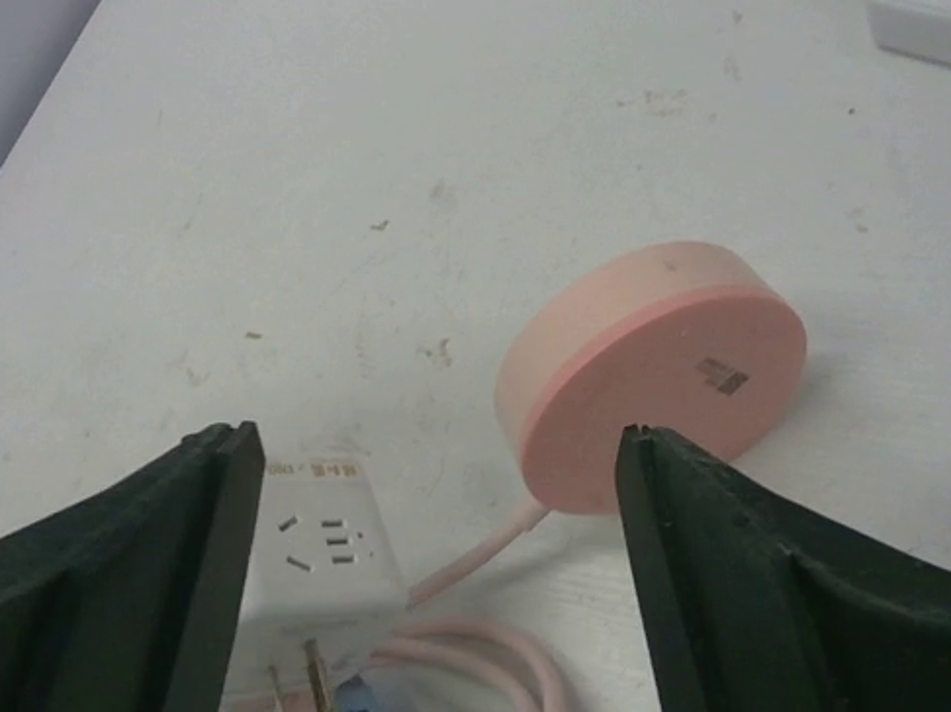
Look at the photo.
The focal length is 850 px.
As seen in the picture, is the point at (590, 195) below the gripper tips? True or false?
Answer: false
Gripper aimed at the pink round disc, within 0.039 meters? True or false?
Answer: false
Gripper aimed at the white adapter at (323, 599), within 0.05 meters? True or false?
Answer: false
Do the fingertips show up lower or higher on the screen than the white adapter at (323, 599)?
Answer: higher
